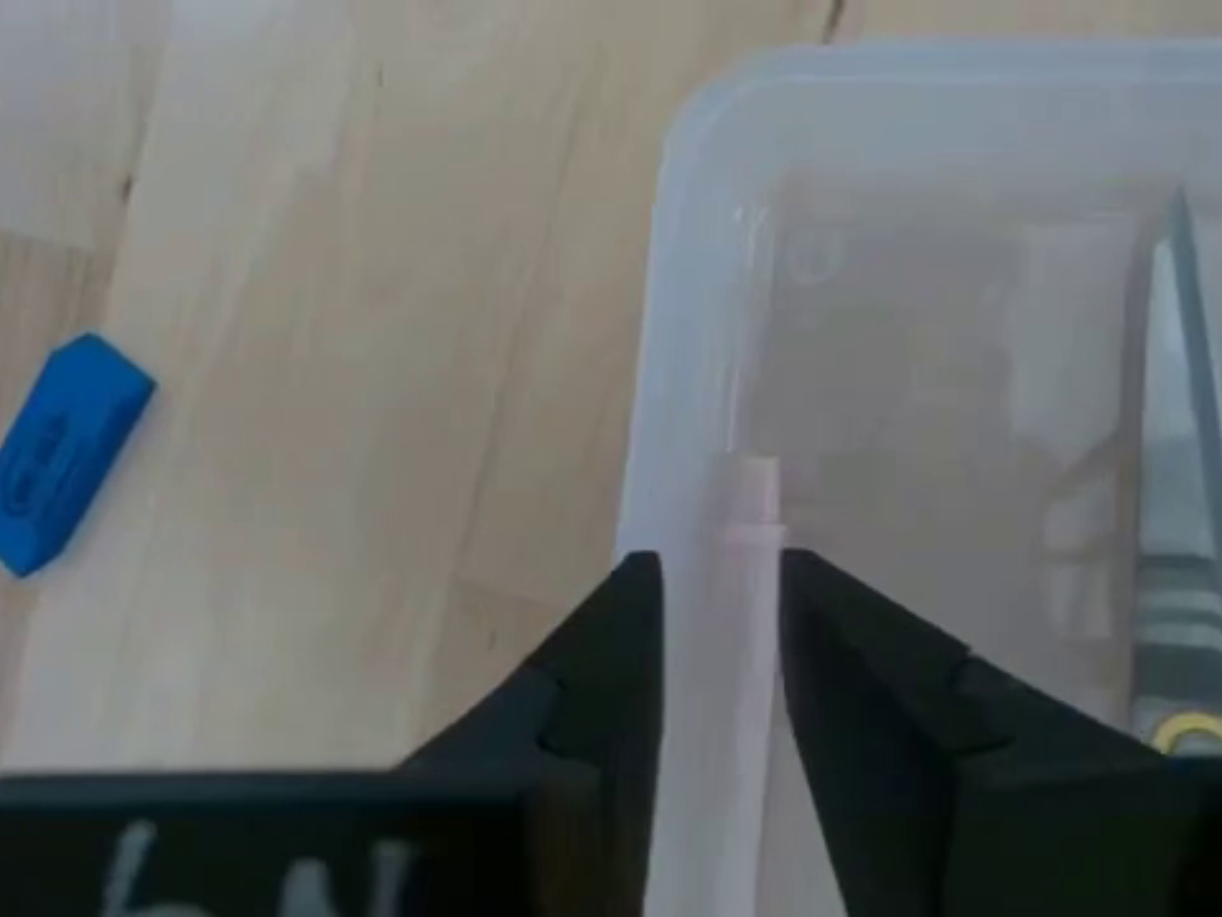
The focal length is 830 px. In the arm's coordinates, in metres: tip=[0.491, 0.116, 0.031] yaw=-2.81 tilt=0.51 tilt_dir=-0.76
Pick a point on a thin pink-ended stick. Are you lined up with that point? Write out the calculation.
Thin pink-ended stick: at (747, 510)
Spot straight below the gripper: (748, 587)
Gap right in the image ≈ 0.000 m
Gap up in the image ≈ 0.012 m
Image right, in the arm's axes = (cos(yaw), sin(yaw)) = (cos(-2.81), sin(-2.81)) = (-0.946, -0.326)
Image up, in the arm's axes = (-sin(yaw), cos(yaw)) = (0.326, -0.946)
Move = gap right · image right + gap up · image up = 0.000 · (-0.946, -0.326) + 0.012 · (0.326, -0.946) = (0.004, -0.011) m
Goal = tip + move = (0.491, 0.116) + (0.004, -0.011) = (0.495, 0.105) m
Distance to move = √(0.004² + (-0.011)²) = 0.012 m
Lined up (within 0.02 m)? 0.012 < 0.02, so yes
